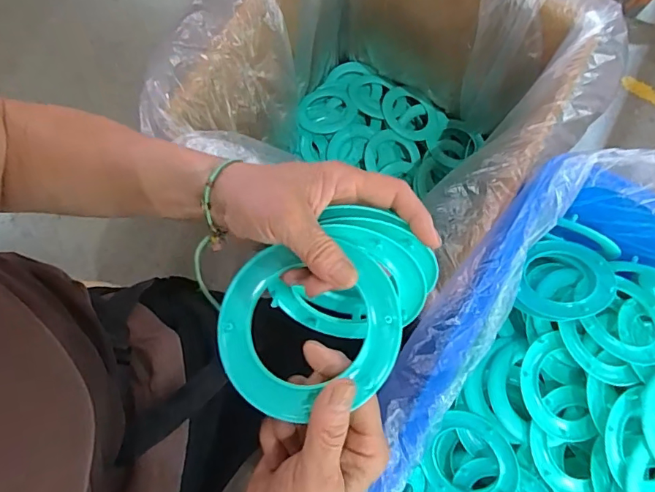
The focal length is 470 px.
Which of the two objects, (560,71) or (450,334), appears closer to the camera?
(450,334)

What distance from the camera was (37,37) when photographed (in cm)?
129.5

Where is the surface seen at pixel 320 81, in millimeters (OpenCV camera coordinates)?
(-12, -297, 852)

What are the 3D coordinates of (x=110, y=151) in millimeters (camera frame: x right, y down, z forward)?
(-140, -61, 311)

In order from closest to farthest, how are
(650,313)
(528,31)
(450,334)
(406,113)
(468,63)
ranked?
(450,334), (650,313), (528,31), (468,63), (406,113)

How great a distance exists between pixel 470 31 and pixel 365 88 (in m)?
0.272

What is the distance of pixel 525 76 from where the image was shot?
0.646m

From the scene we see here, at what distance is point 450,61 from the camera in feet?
2.341

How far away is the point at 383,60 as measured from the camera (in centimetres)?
83.9

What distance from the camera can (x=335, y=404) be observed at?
243 mm

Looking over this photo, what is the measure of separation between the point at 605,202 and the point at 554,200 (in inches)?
3.22

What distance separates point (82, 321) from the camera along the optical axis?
359mm

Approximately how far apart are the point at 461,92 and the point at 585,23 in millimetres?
212

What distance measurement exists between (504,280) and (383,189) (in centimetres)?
19.5

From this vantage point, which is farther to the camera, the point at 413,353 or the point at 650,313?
the point at 650,313

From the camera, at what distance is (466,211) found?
0.525 meters

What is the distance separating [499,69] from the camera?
2.145ft

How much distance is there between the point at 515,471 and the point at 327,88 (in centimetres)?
67.7

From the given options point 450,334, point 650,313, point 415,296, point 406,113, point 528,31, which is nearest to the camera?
point 415,296

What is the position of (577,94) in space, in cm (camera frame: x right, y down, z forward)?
(28.1, -17.0, 51.7)

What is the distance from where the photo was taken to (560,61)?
0.544 m

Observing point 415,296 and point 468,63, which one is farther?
point 468,63

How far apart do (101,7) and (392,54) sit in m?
0.909
